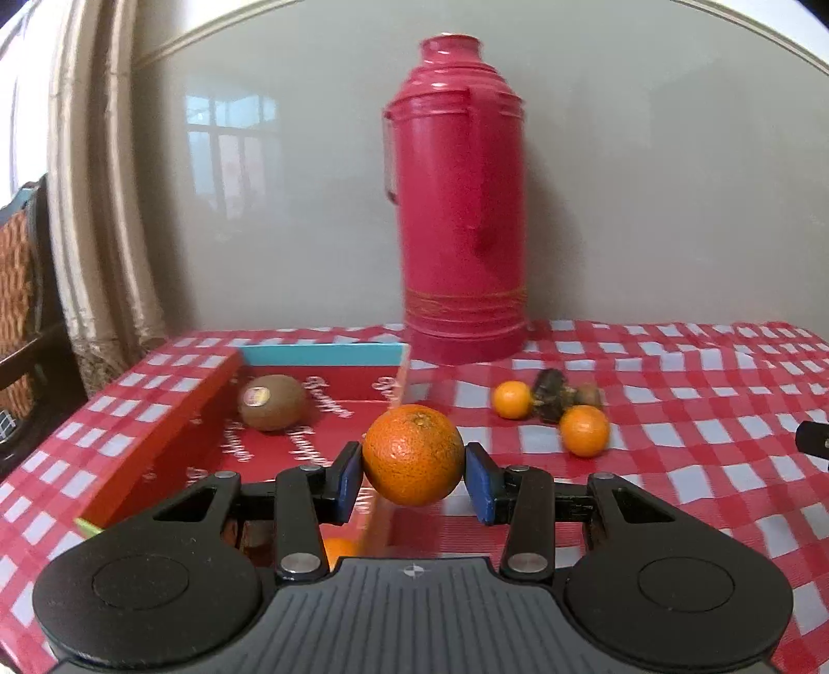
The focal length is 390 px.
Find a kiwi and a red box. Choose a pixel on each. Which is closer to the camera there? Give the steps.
Kiwi: pixel (272, 403), depth ≈ 29.8 cm
Red box: pixel (171, 446), depth ≈ 24.1 cm
Compare the depths: 24.1 < 29.8
Answer: red box
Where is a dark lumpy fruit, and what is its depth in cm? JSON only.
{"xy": [554, 402], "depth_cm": 29.3}
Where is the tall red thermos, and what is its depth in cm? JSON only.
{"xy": [456, 207], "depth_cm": 34.5}
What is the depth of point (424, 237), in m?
0.38
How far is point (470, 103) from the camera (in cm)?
27.4
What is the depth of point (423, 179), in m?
0.35
